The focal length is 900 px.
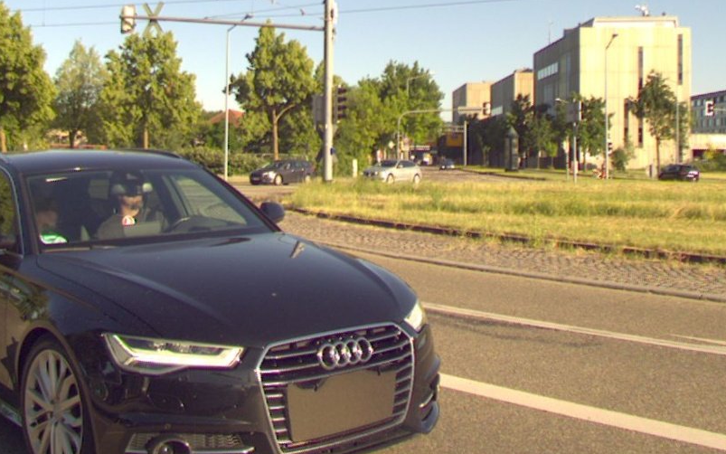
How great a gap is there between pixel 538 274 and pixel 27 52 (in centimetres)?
4072

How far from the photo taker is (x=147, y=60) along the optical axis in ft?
179

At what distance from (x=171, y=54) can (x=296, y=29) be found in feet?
88.4

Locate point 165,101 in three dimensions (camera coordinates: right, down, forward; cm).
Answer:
(-1170, -715, 5183)

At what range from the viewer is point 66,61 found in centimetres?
5855

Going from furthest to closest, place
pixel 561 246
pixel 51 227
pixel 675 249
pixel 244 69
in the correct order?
pixel 244 69 > pixel 561 246 > pixel 675 249 > pixel 51 227

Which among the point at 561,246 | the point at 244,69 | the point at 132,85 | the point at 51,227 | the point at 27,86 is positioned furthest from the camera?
the point at 244,69

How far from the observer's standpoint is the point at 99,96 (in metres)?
59.2

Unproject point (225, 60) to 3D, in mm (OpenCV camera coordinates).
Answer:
(-8827, -10329, 56294)

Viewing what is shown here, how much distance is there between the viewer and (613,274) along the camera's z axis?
1030cm

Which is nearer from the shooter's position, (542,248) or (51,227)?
(51,227)

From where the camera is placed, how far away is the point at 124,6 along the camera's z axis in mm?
30568

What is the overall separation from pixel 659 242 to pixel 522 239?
6.17 ft

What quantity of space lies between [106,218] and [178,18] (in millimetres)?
25416

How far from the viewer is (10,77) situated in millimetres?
43509

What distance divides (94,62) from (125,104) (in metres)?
9.09

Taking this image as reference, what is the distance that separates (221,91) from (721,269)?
51979mm

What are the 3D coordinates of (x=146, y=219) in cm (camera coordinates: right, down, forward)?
(-160, -6, 655)

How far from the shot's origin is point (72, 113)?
194ft

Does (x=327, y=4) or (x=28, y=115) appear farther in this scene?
(x=28, y=115)

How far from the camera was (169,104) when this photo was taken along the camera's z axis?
5225 centimetres

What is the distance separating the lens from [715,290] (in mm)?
9271
